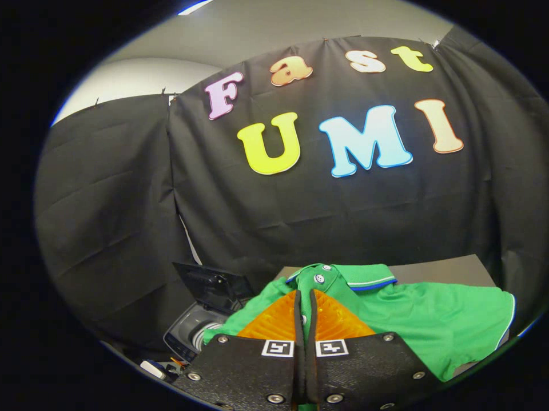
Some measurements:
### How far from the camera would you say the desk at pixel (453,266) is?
181 mm.

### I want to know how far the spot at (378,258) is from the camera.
754 mm.

